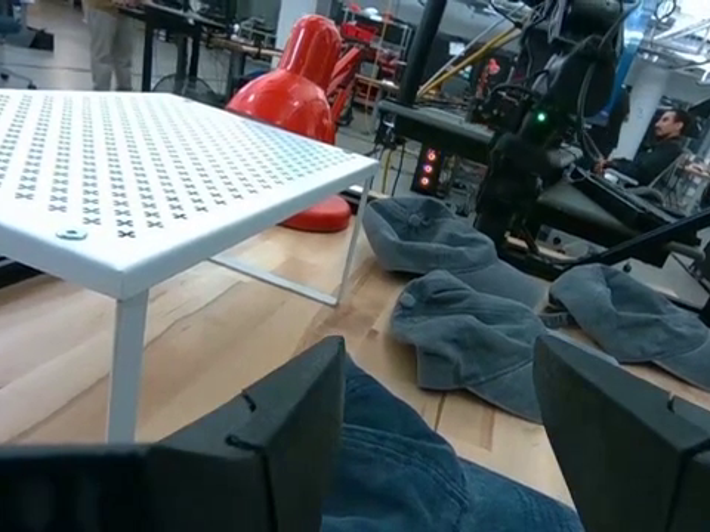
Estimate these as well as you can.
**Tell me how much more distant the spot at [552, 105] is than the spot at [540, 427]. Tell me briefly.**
0.16 metres.

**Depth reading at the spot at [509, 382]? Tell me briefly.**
It's roughly 0.41 metres from the lens.

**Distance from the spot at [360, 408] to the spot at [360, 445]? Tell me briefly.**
Around 0.03 metres, point to point.

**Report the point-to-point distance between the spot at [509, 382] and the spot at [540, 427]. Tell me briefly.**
They're about 0.05 metres apart.

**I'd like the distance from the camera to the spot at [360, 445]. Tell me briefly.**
The spot at [360, 445] sits about 0.26 metres away.

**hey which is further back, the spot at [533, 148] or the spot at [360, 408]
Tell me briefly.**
the spot at [533, 148]

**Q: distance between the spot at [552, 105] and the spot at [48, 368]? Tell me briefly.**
I get 0.57 metres.

